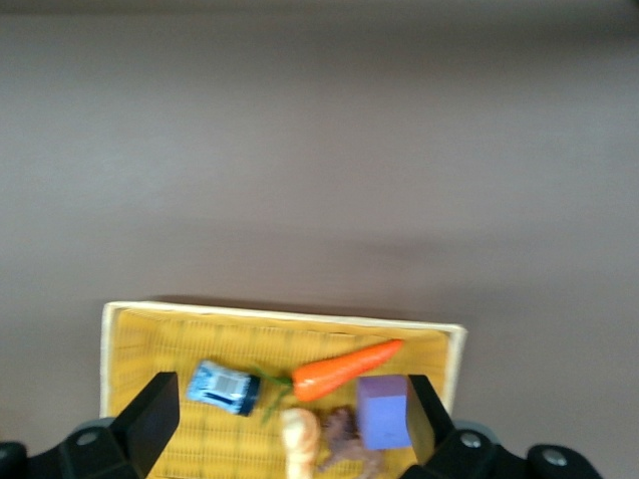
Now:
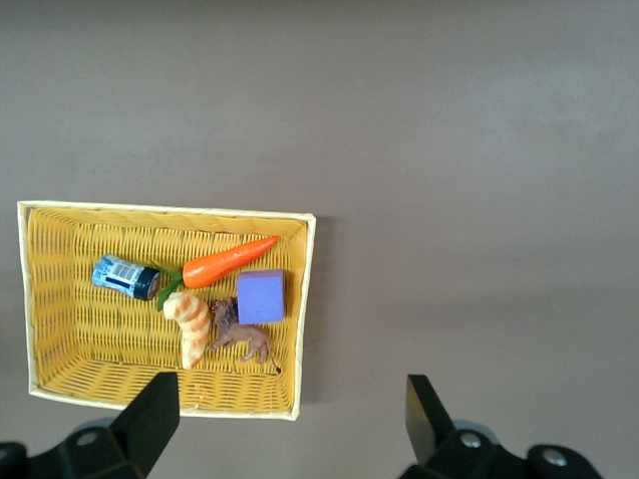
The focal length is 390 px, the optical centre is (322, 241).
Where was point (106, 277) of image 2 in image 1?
[205, 392]
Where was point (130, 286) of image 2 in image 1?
[234, 403]
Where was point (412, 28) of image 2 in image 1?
[561, 115]
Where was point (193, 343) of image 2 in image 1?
[302, 467]
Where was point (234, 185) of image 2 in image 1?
[352, 278]
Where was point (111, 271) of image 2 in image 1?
[211, 385]
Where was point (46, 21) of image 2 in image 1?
[145, 82]
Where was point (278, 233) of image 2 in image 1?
[406, 338]
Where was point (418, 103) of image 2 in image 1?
[562, 196]
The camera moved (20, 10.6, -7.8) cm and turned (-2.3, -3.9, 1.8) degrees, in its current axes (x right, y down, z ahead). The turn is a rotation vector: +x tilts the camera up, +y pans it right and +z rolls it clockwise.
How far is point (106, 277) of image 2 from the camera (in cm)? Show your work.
In image 1: (205, 392)
Lens distortion: small
Corrected for the turn = (205, 392) rotated by (2.3, 3.9, -1.8) degrees = (239, 375)
Disparity in x = 239 - 106 = 133 px
Pixels from centre = 239 - 322 = -83 px
Depth = (focal length × move right - pixels from centre × move ahead) / disparity = (390 × 20 - (-83) × (-7.8)) / 133 = (7800 - 647.4) / 133 = 7152.6 / 133 = 53.8 cm
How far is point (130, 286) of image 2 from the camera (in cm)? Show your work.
In image 1: (234, 403)
Lens distortion: small
Corrected for the turn = (234, 403) rotated by (2.3, 3.9, -1.8) degrees = (267, 385)
Disparity in x = 267 - 130 = 137 px
Pixels from centre = 267 - 322 = -55 px
Depth = (focal length × move right - pixels from centre × move ahead) / disparity = (390 × 20 - (-55) × (-7.8)) / 137 = (7800 - 429) / 137 = 7371 / 137 = 53.8 cm
